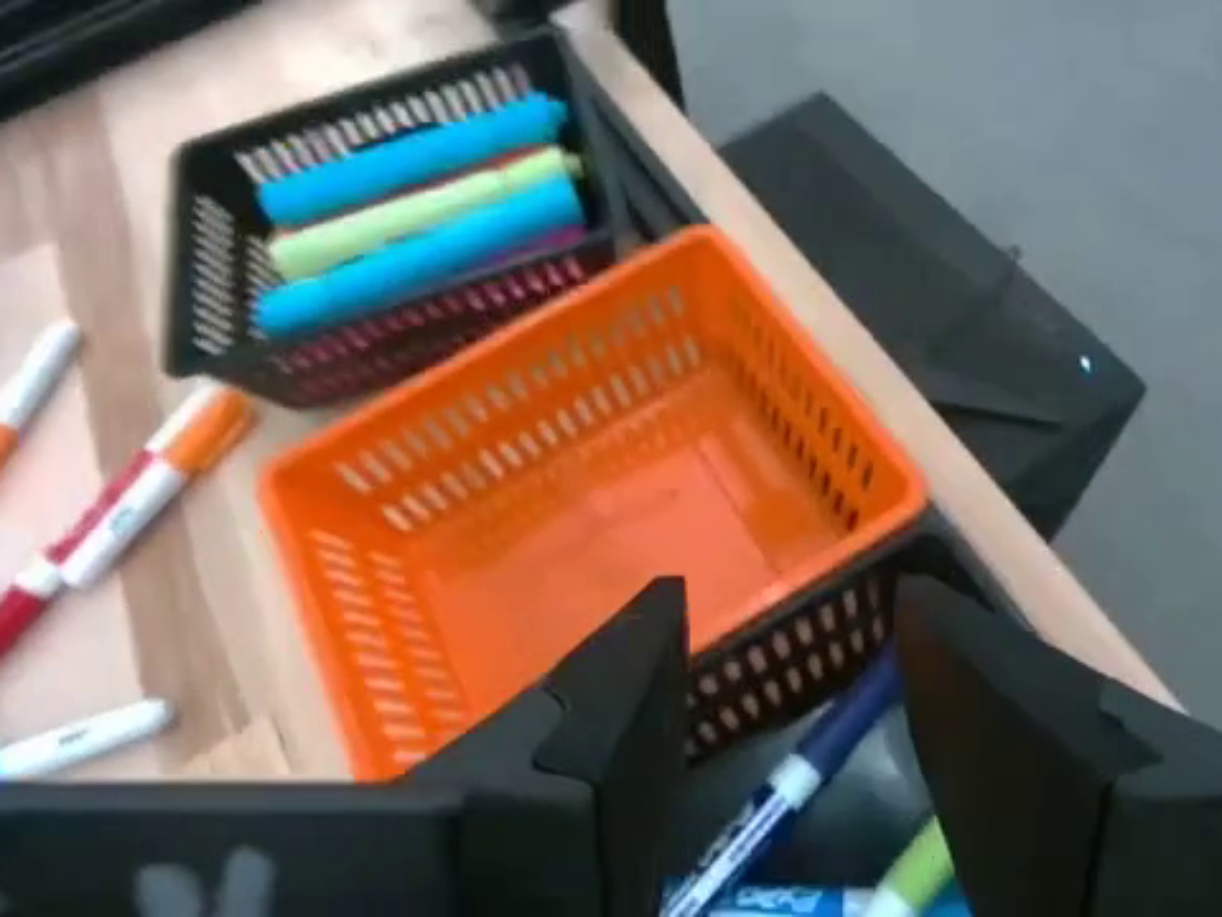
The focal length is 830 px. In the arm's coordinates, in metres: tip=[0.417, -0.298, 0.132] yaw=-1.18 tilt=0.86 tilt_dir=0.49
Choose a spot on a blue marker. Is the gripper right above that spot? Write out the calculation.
Blue marker: pixel (803, 773)
Going straight down, the gripper lands at: (803, 754)
Offset right in the image ≈ 0.000 m
Offset up in the image ≈ -0.004 m
Image right, in the arm's axes = (cos(yaw), sin(yaw)) = (cos(-1.18), sin(-1.18)) = (0.381, -0.925)
Image up, in the arm's axes = (-sin(yaw), cos(yaw)) = (0.925, 0.381)
Move = offset right · image right + offset up · image up = 0.000 · (0.381, -0.925) + (-0.004) · (0.925, 0.381) = (-0.004, -0.002) m
Target = tip + move = (0.417, -0.298) + (-0.004, -0.002) = (0.413, -0.300) m
Length of the move = √((-0.004)² + (-0.002)²) = 0.004 m
Lined up (within 0.02 m)? 0.004 < 0.02, so yes
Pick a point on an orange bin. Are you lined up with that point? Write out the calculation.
Orange bin: pixel (645, 441)
Going straight down, the gripper lands at: (803, 754)
Offset right in the image ≈ -0.049 m
Offset up in the image ≈ 0.104 m
Image right, in the arm's axes = (cos(yaw), sin(yaw)) = (cos(-1.18), sin(-1.18)) = (0.381, -0.925)
Image up, in the arm's axes = (-sin(yaw), cos(yaw)) = (0.925, 0.381)
Move = offset right · image right + offset up · image up = -0.049 · (0.381, -0.925) + 0.104 · (0.925, 0.381) = (0.078, 0.085) m
Target = tip + move = (0.417, -0.298) + (0.078, 0.085) = (0.495, -0.213) m
Length of the move = √(0.078² + 0.085²) = 0.115 m
Lined up (within 0.02 m)? 0.115 ≥ 0.02, so no
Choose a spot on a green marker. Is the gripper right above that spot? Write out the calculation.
Green marker: pixel (311, 250)
Going straight down, the gripper lands at: (803, 754)
Offset right in the image ≈ -0.175 m
Offset up in the image ≈ 0.180 m
Image right, in the arm's axes = (cos(yaw), sin(yaw)) = (cos(-1.18), sin(-1.18)) = (0.381, -0.925)
Image up, in the arm's axes = (-sin(yaw), cos(yaw)) = (0.925, 0.381)
Move = offset right · image right + offset up · image up = -0.175 · (0.381, -0.925) + 0.180 · (0.925, 0.381) = (0.100, 0.230) m
Target = tip + move = (0.417, -0.298) + (0.100, 0.230) = (0.517, -0.068) m
Length of the move = √(0.100² + 0.230²) = 0.251 m
Lined up (within 0.02 m)? 0.251 ≥ 0.02, so no
